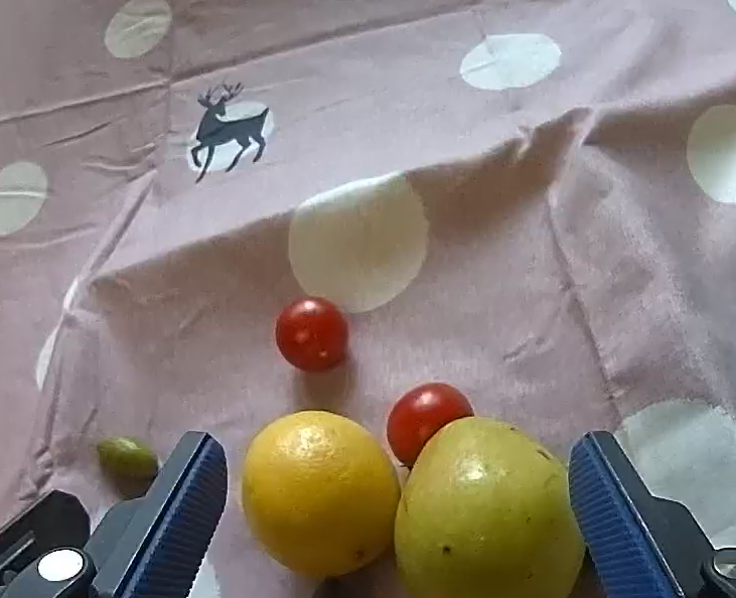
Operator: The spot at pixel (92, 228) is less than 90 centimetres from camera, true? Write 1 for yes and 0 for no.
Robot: 1
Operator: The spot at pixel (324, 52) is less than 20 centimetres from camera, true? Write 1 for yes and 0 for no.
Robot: 0
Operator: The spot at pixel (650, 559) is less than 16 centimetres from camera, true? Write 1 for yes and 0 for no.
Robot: 1
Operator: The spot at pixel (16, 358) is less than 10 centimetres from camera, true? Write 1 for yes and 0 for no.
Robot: 0
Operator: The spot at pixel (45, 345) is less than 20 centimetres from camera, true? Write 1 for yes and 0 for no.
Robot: 0
